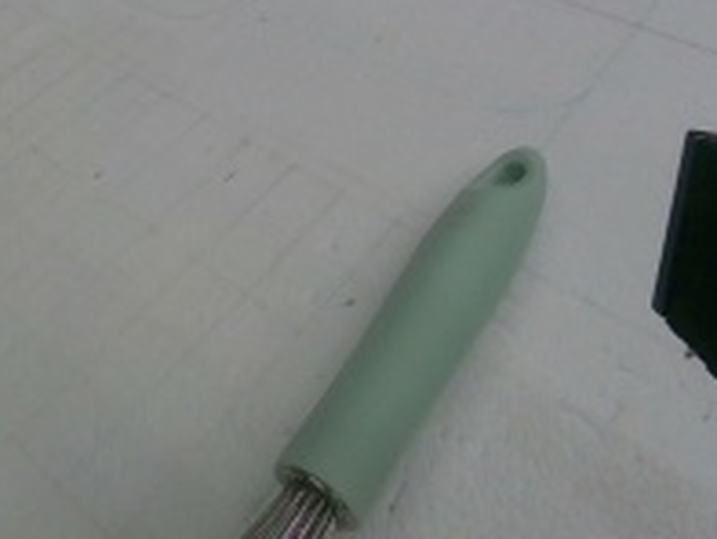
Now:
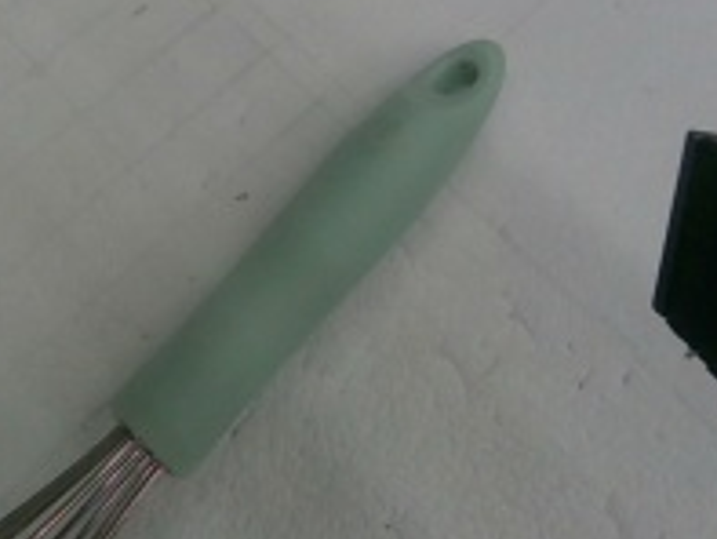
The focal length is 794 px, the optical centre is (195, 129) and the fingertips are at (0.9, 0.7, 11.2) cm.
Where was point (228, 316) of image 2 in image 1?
[365, 377]
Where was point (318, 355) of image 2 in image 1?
[452, 425]
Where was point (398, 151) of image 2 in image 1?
[478, 229]
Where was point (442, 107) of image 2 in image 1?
[504, 195]
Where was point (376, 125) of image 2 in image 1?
[454, 209]
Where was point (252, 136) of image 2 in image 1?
[347, 255]
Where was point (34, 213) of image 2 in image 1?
[167, 341]
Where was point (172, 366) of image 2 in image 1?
[324, 428]
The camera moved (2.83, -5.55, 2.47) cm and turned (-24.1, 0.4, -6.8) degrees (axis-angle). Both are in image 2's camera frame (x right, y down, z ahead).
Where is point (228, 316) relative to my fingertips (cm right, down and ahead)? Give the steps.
Match in image 1: (365, 377)
Lens distortion: small
Corrected for the turn = (365, 377) rotated by (24.1, -0.4, 6.8) degrees = (342, 53)
Disparity in y = 53 − 316 = -263 px
Pixels from centre = 53 − 129 = -76 px
Depth = (focal length × move down − pixels from centre × move ahead) ÷ disparity = (794 × (-5.55) − (-76) × 2.47) ÷ (-263) = (-4406.7 − (-187.72)) ÷ (-263) = -4218.98 ÷ (-263) = 16.0 cm
Right of the camera = (x − centre x) × depth ÷ focal length = (228 − 195) × 16.0 ÷ 794 = 0.7 cm
Down from the camera = (y − centre y) × depth ÷ focal length = (316 − 129) × 16.0 ÷ 794 = 3.8 cm
Offset = (right, down, depth) − fingertips = (0.7, 3.8, 16.0) − (0.9, 0.7, 11.2) = (-0.2, 3.1, 4.8) cm
Would closing now pinch that exact spot? no
